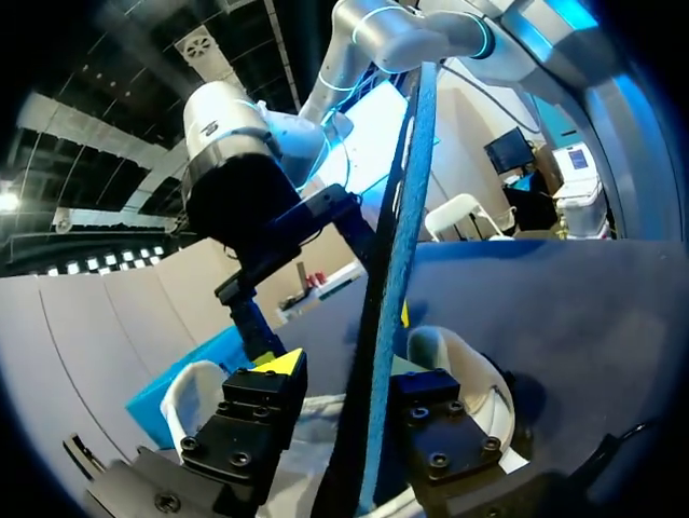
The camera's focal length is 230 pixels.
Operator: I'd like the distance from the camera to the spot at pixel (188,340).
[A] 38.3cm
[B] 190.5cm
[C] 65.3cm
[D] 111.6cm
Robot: [B] 190.5cm
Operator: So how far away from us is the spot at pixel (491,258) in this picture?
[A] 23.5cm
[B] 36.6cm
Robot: [B] 36.6cm
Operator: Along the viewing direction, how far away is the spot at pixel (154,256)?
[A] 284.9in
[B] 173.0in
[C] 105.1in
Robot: [B] 173.0in
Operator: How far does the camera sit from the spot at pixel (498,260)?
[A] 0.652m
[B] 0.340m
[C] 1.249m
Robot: [B] 0.340m
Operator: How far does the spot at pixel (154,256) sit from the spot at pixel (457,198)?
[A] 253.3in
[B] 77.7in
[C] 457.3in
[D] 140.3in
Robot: [A] 253.3in
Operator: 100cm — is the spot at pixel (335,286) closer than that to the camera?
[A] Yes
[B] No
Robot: [B] No
